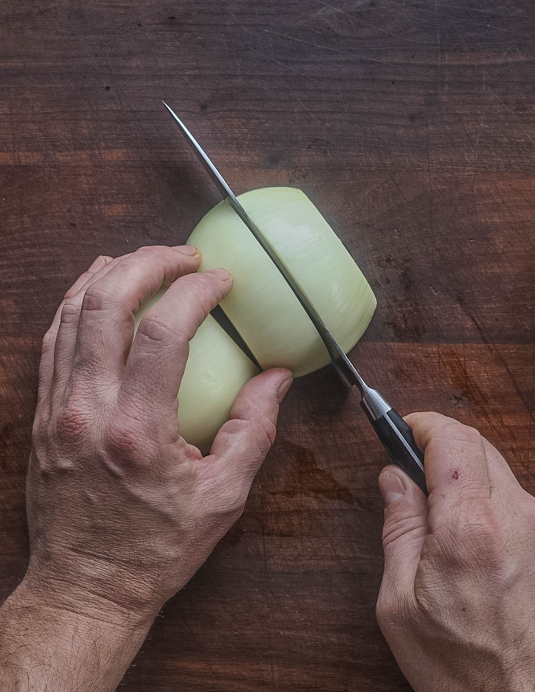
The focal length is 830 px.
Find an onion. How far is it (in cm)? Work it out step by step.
Pixel: (267, 301)
Opposite edges: (190, 443), (317, 210)
Apparent size = √((317 - 190)² + (443 - 210)²) = 265 px
Real size ≈ 13.2 cm
Distance = focal length × real size / apparent size = 830 × 13.2 / 265 = 41.3 cm
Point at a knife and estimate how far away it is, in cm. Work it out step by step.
Pixel: (342, 364)
Opposite edges: (162, 101), (425, 491)
Apparent size = √((425 - 162)² + (491 - 101)²) = 470 px
Real size ≈ 23.0 cm
Distance = focal length × real size / apparent size = 830 × 23.0 / 470 = 40.6 cm
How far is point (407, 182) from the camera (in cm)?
45.3
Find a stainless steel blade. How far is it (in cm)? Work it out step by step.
Pixel: (278, 263)
Opposite edges: (164, 101), (363, 391)
Apparent size = √((363 - 164)² + (391 - 101)²) = 352 px
Real size ≈ 17.7 cm
Distance = focal length × real size / apparent size = 830 × 17.7 / 352 = 41.7 cm
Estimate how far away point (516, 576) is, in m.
0.37
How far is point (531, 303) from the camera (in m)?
0.45
